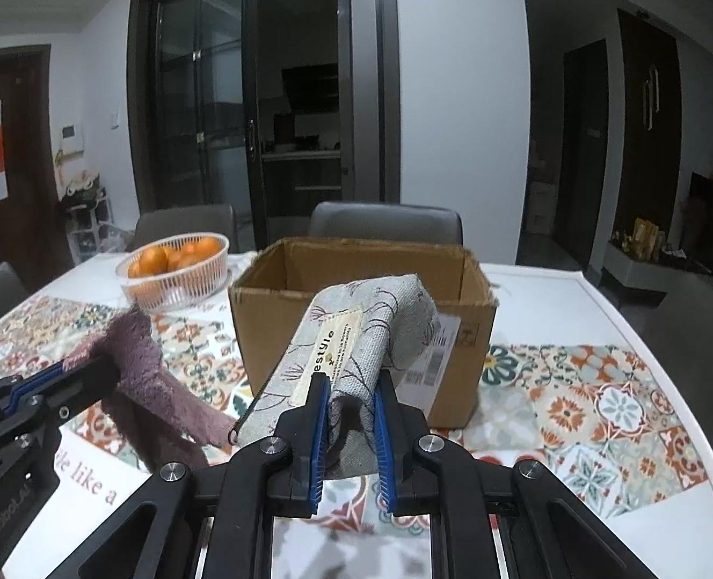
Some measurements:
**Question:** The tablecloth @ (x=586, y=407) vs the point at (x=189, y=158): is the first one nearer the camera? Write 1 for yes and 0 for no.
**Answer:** 1

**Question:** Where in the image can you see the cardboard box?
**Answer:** (x=274, y=317)

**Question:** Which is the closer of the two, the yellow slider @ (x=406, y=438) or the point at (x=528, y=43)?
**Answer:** I can't see the yellow slider here.

